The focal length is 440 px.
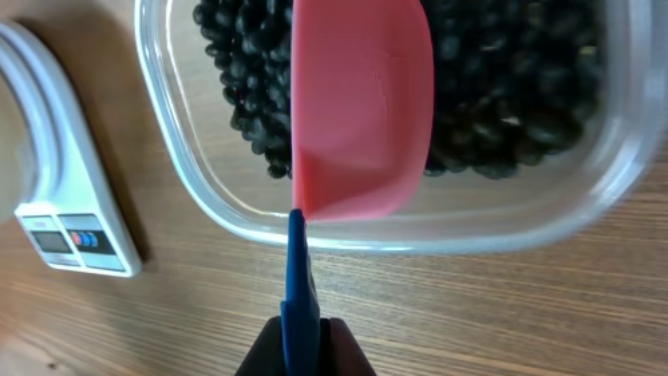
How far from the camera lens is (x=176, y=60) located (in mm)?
167

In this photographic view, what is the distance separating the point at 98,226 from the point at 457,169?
0.29 metres

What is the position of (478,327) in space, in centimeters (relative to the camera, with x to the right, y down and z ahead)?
(7.2, 6.9, 22.2)

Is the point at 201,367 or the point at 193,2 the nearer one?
the point at 193,2

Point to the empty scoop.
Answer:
(362, 87)

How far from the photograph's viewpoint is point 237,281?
0.30 m

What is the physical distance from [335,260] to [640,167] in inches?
6.80

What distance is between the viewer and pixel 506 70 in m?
0.14

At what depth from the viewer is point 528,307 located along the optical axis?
0.20 m

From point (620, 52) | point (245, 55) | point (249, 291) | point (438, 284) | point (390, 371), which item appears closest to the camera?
point (620, 52)

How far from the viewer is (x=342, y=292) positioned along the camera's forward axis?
0.847 ft

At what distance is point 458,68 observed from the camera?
0.488 ft

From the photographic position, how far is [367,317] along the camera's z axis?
10.07 inches

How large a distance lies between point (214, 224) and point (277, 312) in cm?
7.4

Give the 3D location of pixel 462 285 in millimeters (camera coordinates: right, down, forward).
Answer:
(63, 48, 217)

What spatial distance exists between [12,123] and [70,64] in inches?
2.44

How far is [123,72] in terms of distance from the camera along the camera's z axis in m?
0.28

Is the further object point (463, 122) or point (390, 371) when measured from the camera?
point (390, 371)
